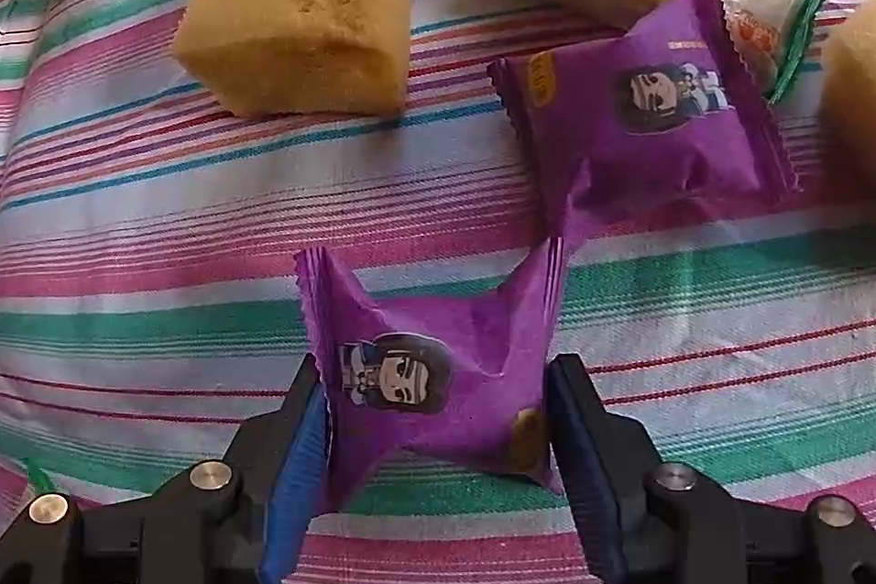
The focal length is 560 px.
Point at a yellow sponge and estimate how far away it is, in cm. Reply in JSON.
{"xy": [297, 17], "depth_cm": 13.3}
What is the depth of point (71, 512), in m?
0.062
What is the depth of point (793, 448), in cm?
10.5
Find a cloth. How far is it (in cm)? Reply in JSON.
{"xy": [124, 228], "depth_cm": 17.0}
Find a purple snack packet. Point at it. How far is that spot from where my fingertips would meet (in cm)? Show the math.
Where the fingertips would meet: at (445, 372), depth ≈ 12.9 cm
Purple snack packet: at (444, 378), depth ≈ 9.6 cm
Ahead = object depth - fingertip depth = 9.6 - 12.9 = -3.3 cm
Right of the fingertips ≈ 0.0 cm
Down from the fingertips ≈ -0.8 cm
Straight-line distance = √(ahead² + right² + down²) = √((-3.3)² + 0.0² + (-0.8)²) = 3.4 cm
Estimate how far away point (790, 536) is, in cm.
6.2
